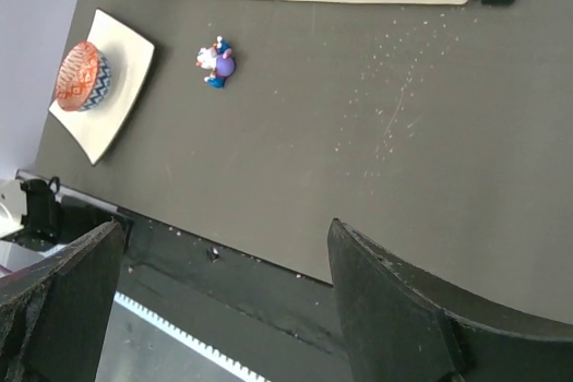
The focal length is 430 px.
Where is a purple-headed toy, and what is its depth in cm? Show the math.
Location: (215, 58)
Edges: (206, 48), (227, 78)
Apparent size = sqrt((227 - 206)^2 + (78 - 48)^2) = 37 px
True size: about 4.9 cm
Depth = focal length * true size / apparent size = 430 * 4.9 / 37 = 56.9 cm
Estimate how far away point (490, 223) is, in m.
0.35
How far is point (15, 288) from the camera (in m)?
0.09
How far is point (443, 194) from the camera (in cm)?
37.6
